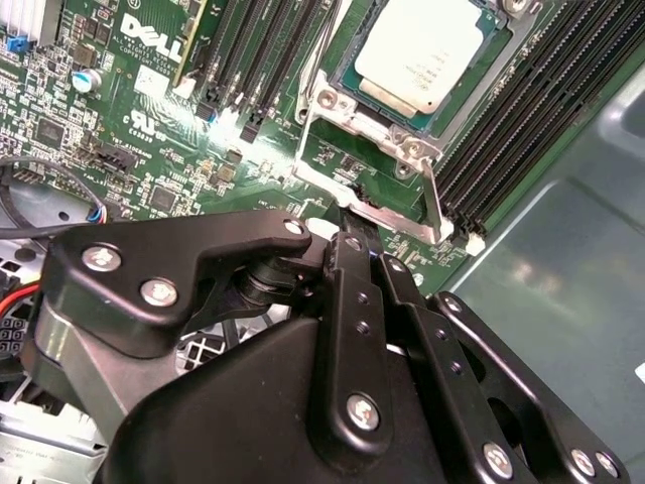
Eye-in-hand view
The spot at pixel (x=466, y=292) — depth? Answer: 221 mm, roughly.
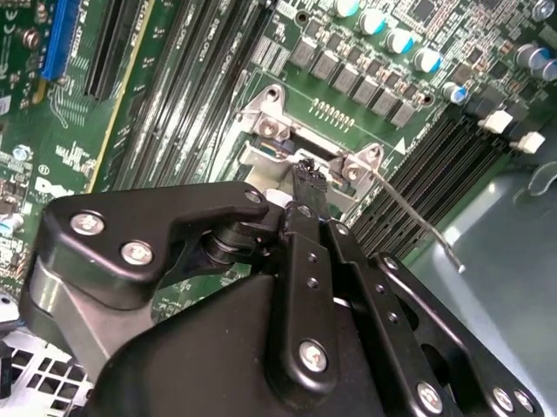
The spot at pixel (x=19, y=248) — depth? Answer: 195 mm, roughly.
